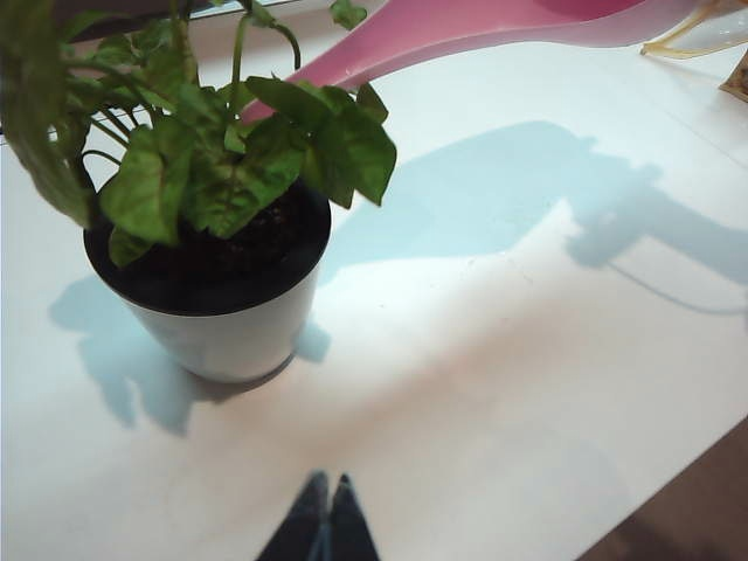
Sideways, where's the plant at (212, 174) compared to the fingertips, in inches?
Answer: left by 2.4
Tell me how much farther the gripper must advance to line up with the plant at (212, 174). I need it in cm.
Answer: 14.5
